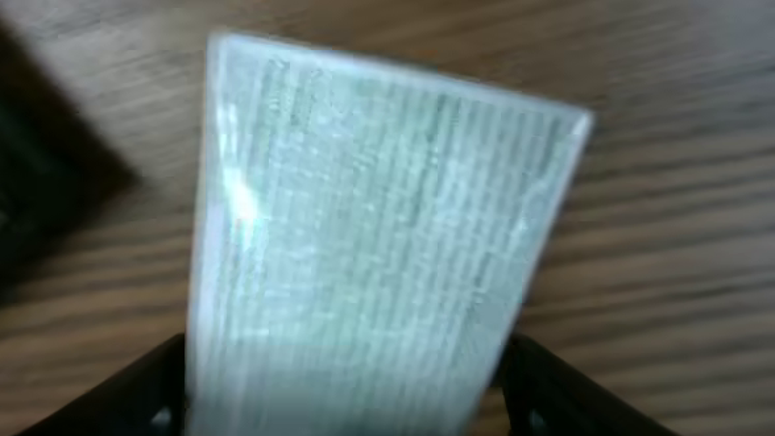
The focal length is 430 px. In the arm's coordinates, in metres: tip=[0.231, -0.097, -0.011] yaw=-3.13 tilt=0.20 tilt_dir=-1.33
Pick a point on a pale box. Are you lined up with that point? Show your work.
Pale box: at (367, 256)
Where the gripper would land: (350, 355)
Gap right in the picture: about 0.003 m
Gap up in the picture: about 0.028 m
Picture right, in the arm's axes = (cos(yaw), sin(yaw)) = (cos(-3.13), sin(-3.13)) = (-1.000, -0.012)
Picture up, in the arm's axes = (-sin(yaw), cos(yaw)) = (0.012, -1.000)
Move = gap right * picture right + gap up * picture up = 0.003 * (-1.000, -0.012) + 0.028 * (0.012, -1.000) = (-0.003, -0.028) m
Goal = tip + move = (0.231, -0.097) + (-0.003, -0.028) = (0.228, -0.125) m
Length of the move = sqrt((-0.003)^2 + (-0.028)^2) = 0.028 m
Lined up (within 0.02 m)? 0.028 >= 0.02, so no
